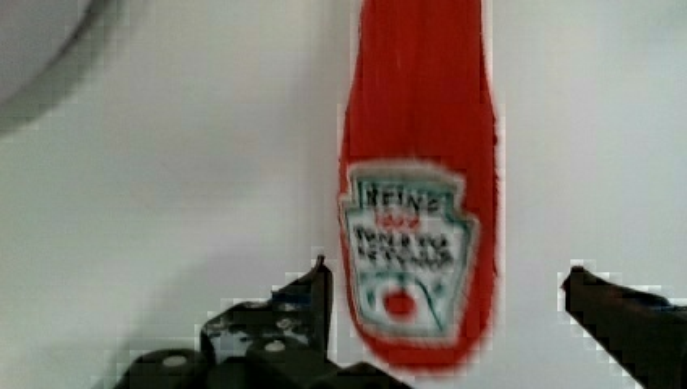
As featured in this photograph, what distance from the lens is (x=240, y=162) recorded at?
0.715 ft

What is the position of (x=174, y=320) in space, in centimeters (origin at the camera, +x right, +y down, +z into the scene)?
(-7.4, 5.5, 20.9)

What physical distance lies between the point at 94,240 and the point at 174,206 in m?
0.036

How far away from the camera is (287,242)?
21.3cm

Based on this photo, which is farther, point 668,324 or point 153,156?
point 153,156

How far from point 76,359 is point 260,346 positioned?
144mm

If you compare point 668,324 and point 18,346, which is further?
point 18,346

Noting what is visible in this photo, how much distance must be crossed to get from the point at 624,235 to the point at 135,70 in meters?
0.221

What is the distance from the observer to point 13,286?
21.2 cm

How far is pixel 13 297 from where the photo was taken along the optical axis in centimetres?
21.1

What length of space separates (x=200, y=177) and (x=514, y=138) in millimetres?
138

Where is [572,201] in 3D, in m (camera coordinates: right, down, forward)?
(0.095, 0.005, 0.214)

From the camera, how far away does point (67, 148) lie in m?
0.217

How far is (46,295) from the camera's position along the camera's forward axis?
0.211 meters

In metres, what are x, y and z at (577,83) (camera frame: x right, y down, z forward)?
(0.101, -0.047, 0.224)

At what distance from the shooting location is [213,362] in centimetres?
9.9

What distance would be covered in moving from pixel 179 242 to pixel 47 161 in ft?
0.222

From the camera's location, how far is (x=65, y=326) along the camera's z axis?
0.685 feet

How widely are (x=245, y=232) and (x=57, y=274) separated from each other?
81 mm

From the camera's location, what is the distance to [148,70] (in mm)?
218

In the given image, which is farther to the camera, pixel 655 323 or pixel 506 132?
pixel 506 132
